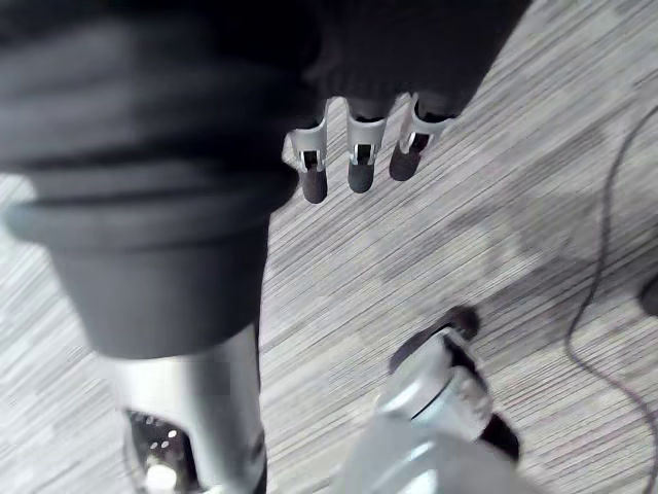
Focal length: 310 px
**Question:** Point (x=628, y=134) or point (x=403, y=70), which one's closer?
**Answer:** point (x=403, y=70)

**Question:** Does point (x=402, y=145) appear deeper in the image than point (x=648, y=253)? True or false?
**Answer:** False.

